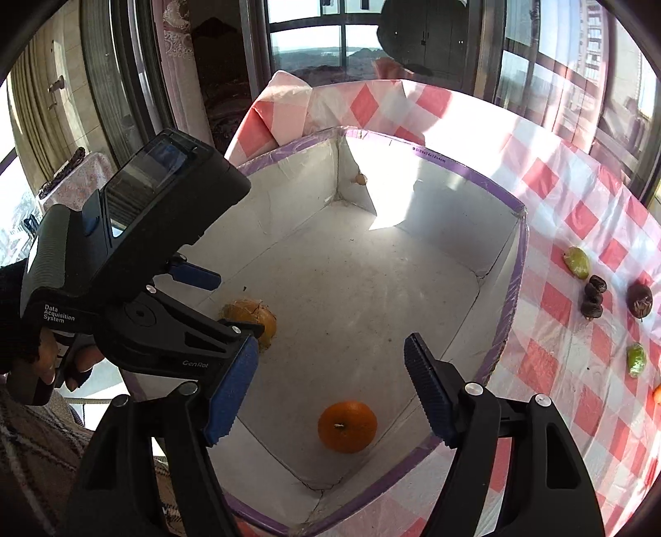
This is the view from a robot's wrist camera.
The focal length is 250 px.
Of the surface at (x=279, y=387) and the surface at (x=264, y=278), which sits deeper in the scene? The surface at (x=264, y=278)
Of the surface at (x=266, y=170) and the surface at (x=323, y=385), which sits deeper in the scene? The surface at (x=266, y=170)
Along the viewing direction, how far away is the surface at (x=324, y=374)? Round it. 9 in
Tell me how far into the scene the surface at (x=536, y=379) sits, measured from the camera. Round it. 8 in
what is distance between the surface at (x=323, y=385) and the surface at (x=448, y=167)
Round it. 10 in
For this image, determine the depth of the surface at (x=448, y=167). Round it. 9 in
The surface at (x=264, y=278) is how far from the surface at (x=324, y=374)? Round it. 5 in
